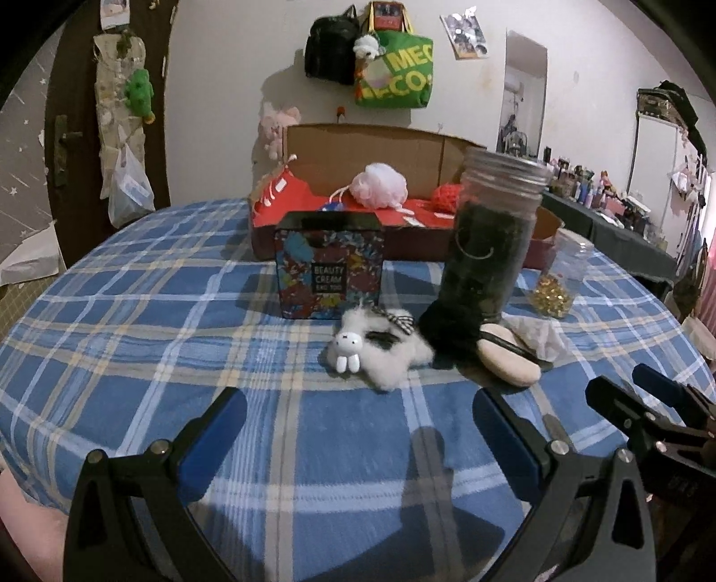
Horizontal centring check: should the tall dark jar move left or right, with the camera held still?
left
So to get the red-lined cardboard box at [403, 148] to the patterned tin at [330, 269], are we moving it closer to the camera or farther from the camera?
closer
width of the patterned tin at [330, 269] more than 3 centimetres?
yes
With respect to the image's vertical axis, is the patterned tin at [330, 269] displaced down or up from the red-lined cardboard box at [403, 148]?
down
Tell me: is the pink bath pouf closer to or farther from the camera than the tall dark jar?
farther
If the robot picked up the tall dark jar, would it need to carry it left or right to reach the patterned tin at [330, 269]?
left
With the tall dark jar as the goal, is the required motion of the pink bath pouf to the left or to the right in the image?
right
